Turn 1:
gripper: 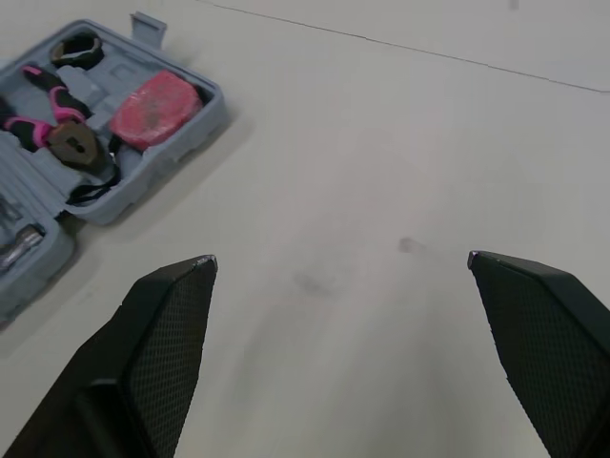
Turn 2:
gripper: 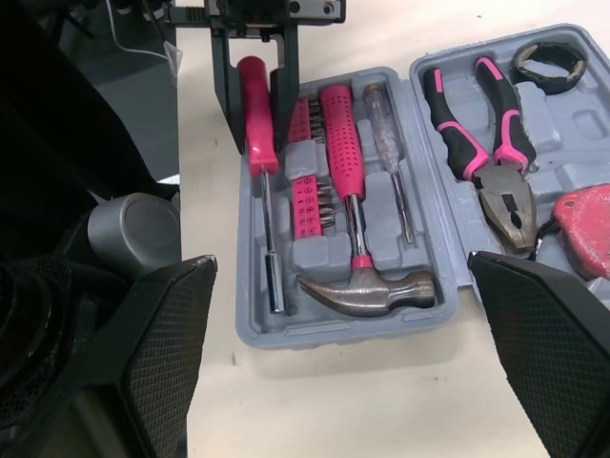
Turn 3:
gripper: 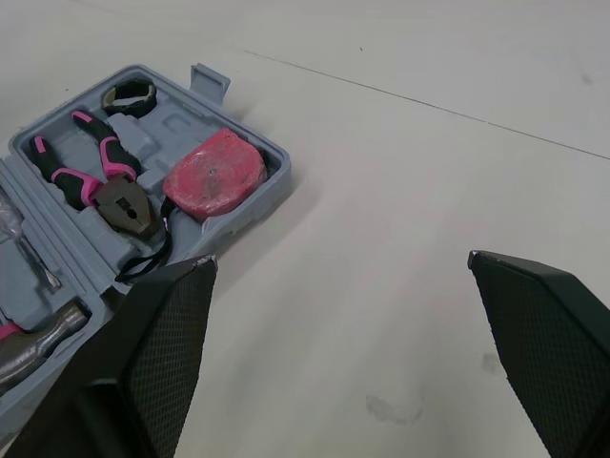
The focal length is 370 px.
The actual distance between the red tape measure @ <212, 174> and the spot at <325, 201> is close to 6.8 cm.
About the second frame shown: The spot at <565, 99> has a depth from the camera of 23.9 cm.
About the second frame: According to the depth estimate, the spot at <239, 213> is 24.0 cm from the camera.
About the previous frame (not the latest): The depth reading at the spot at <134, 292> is 7.1 cm.
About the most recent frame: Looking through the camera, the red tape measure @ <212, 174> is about 22.0 cm away.
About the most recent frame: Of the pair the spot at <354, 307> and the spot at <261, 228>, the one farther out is the spot at <261, 228>.
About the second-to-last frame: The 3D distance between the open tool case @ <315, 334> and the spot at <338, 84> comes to 18.6 cm.
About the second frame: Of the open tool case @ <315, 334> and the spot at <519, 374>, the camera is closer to the spot at <519, 374>.
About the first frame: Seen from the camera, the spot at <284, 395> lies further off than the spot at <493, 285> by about 6.4 cm.
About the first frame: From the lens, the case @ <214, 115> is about 23.5 cm away.
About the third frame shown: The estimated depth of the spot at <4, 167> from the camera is 25.5 cm.
